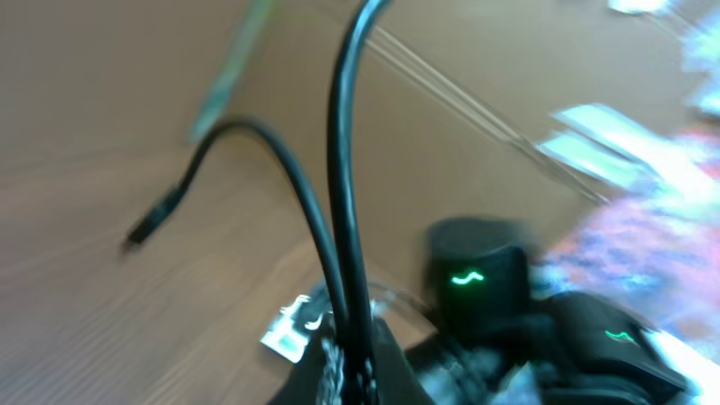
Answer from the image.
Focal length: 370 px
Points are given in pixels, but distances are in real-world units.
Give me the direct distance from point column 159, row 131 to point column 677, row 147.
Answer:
100.0 cm
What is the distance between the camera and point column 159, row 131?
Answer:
76.6 cm
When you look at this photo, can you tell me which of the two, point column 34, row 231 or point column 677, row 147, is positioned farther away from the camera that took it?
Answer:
point column 677, row 147
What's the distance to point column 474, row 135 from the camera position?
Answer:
74.3 cm
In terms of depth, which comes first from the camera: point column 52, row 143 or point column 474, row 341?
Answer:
point column 474, row 341
